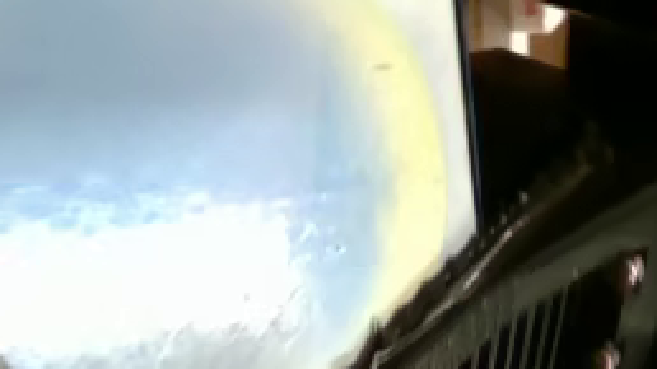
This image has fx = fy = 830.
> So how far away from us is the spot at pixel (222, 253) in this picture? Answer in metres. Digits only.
0.099
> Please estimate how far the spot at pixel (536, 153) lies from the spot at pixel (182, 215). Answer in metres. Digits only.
0.087
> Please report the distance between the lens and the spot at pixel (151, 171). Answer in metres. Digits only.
0.089
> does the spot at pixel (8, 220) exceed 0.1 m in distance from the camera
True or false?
False.
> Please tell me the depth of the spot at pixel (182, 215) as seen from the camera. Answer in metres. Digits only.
0.094
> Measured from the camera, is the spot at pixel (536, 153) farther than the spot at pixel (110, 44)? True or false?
True.
